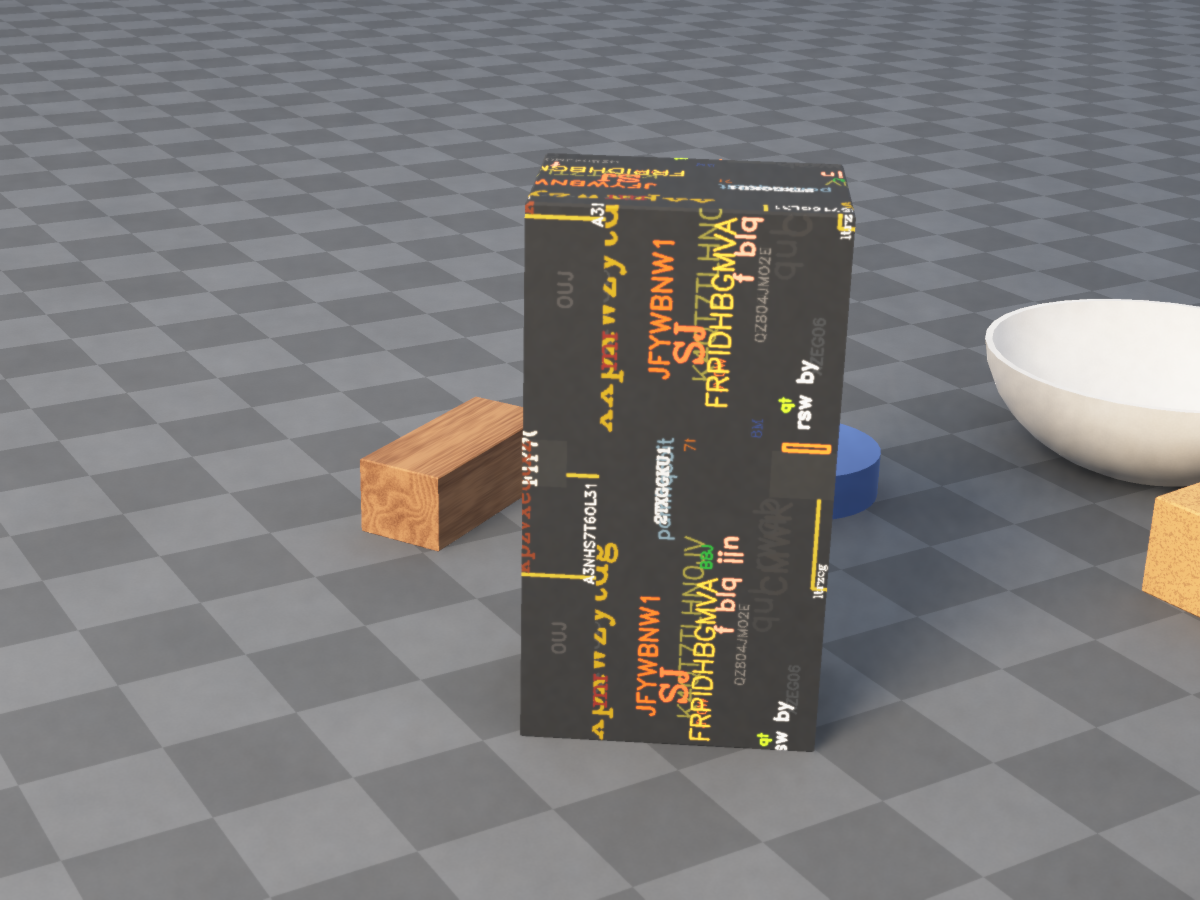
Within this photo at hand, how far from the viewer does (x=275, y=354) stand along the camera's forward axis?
91.2 cm

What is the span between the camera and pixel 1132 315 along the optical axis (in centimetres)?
86.2

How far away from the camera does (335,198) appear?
119.8 centimetres

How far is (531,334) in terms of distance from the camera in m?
0.53

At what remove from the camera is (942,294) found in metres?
1.03

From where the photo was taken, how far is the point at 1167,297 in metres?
1.04

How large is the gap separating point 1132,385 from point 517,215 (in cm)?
44.9

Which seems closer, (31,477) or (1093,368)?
(31,477)

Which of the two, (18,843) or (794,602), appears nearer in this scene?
(18,843)

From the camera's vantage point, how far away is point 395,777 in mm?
557

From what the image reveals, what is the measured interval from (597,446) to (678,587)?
51 millimetres

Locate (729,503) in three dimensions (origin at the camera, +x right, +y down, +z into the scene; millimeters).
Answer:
(38, 16, 546)

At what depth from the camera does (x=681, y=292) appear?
522mm

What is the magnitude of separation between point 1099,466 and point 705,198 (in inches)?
12.26

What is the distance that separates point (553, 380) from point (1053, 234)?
2.297 ft

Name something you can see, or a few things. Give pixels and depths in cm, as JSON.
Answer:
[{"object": "block", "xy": [445, 475], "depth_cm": 69.7}]

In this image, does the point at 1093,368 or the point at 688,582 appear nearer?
the point at 688,582

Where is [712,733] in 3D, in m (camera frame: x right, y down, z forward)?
(0.035, 0.089, 0.575)
